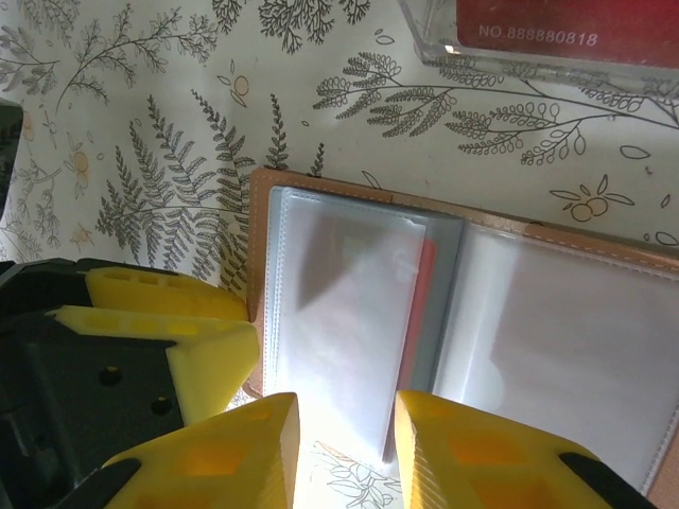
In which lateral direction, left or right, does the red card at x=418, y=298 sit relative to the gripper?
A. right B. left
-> A.
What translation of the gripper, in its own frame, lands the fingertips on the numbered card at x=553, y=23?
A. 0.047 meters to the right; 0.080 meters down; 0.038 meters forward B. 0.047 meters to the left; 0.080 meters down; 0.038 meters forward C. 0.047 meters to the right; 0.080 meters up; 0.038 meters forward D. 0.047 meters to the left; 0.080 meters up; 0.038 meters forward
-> C.
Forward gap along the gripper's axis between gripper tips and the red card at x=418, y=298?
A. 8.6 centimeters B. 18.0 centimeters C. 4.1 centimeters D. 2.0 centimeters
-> C.
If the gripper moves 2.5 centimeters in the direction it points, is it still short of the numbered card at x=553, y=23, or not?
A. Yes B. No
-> A.
